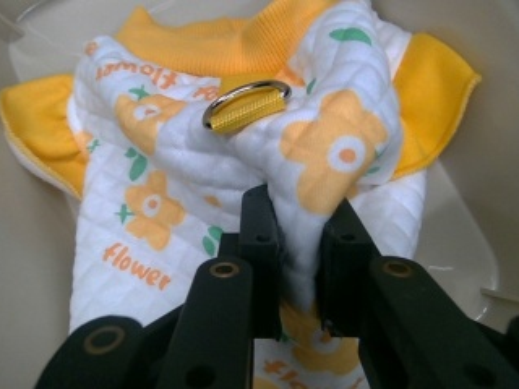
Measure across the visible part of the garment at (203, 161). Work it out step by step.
Actual size ~ 18.7 cm
Opposite edges: (1, 100), (417, 227)
Size in pixels = sqrt((417 - 1)**2 + (227 - 100)**2) = 435 px
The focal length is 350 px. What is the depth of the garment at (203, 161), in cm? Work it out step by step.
Depth = focal length * actual size / size in pixels = 350 * 18.7 / 435 = 15.0 cm
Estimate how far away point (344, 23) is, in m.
0.09
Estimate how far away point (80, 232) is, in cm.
14.6
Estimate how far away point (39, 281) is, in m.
0.14
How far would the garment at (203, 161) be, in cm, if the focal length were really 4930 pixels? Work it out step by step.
Depth = focal length * actual size / size in pixels = 4930 * 18.7 / 435 = 211.9 cm
